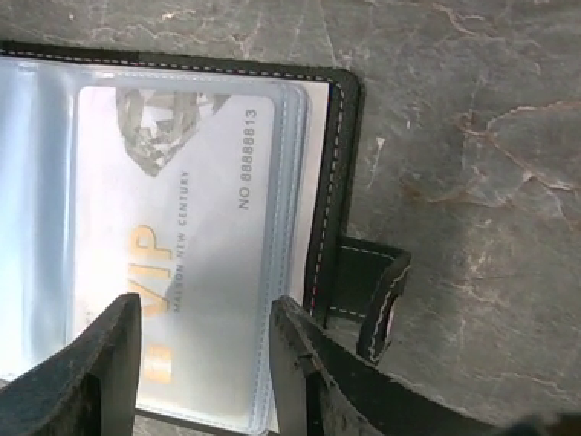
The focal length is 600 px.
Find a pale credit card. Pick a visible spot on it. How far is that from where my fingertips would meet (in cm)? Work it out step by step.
Where the fingertips would meet: at (202, 310), depth ≈ 14.9 cm
Pale credit card: at (175, 199), depth ≈ 15.9 cm
Ahead = object depth - fingertip depth = 15.9 - 14.9 = 1.0 cm
Right of the fingertips ≈ -0.8 cm
Down from the fingertips ≈ -2.8 cm
Total distance = √(ahead² + right² + down²) = √(1.0² + (-0.8)² + (-2.8)²) = 3.1 cm
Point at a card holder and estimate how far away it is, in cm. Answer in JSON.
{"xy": [38, 182], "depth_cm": 17.1}
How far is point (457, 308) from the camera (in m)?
0.15
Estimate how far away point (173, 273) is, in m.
0.16
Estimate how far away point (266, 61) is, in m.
0.15
